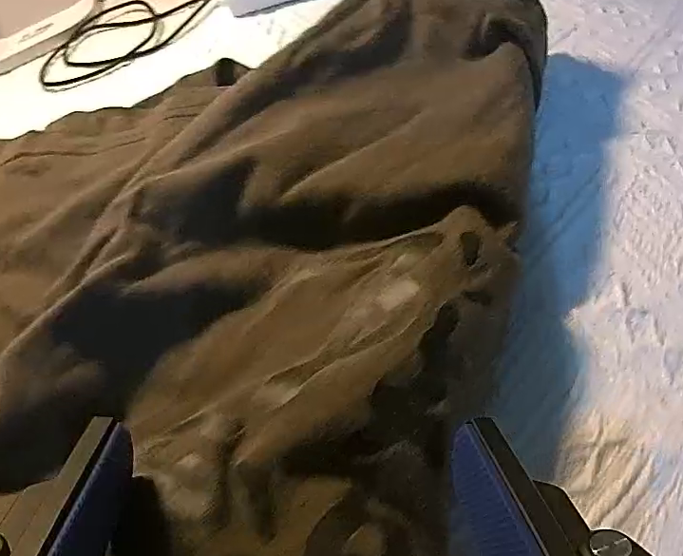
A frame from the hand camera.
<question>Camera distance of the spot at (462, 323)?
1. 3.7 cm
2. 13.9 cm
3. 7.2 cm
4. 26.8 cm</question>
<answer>2. 13.9 cm</answer>
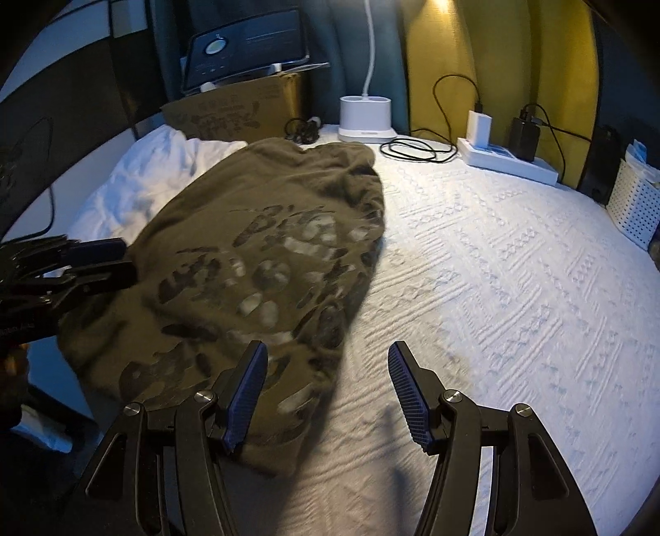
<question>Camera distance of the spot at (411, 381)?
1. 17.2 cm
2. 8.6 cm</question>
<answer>2. 8.6 cm</answer>
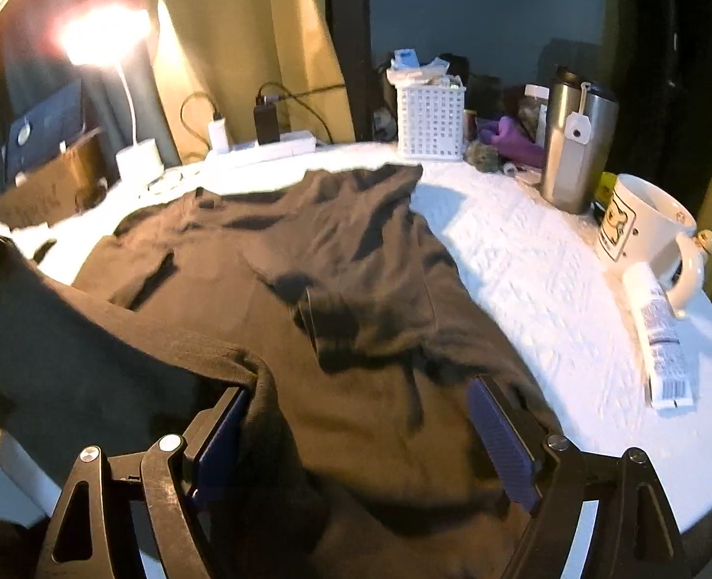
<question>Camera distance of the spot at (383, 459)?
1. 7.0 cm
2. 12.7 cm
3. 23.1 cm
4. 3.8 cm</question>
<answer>2. 12.7 cm</answer>
